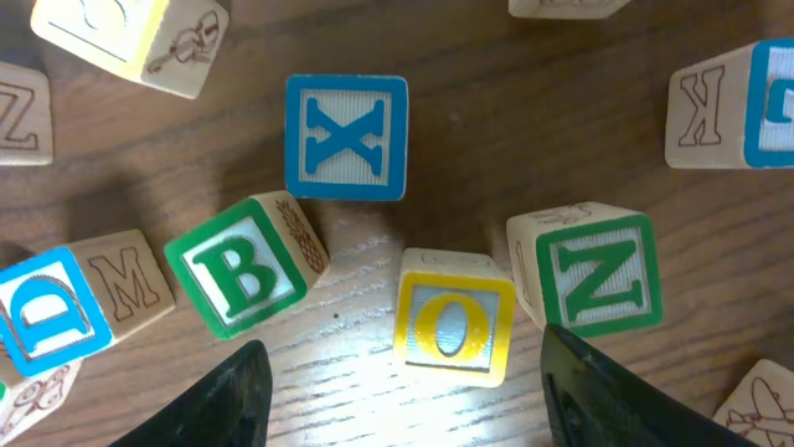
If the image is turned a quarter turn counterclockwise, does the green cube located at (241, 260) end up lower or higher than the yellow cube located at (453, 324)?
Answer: lower
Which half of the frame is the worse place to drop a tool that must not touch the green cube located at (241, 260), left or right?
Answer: left
